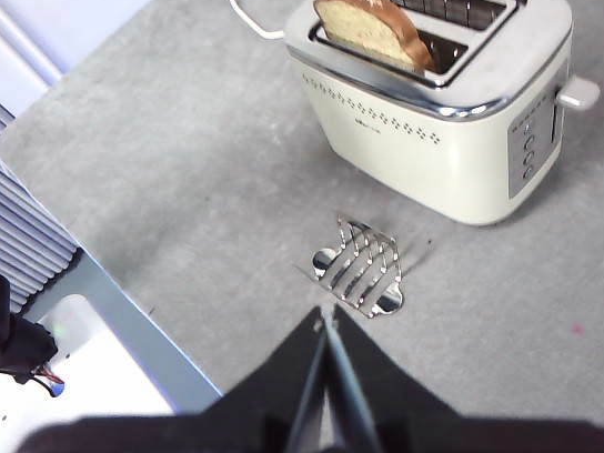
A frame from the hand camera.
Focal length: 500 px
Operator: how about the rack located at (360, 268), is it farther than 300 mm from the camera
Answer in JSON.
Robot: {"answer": true}
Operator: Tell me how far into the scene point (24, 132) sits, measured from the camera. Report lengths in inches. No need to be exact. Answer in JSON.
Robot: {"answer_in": 34}
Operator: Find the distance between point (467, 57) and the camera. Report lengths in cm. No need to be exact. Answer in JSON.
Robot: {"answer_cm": 39}
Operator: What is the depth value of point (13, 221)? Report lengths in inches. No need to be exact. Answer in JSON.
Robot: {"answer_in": 62}
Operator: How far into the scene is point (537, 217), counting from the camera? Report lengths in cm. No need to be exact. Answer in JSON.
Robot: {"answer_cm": 49}
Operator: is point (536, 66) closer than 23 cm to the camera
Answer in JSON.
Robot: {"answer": false}
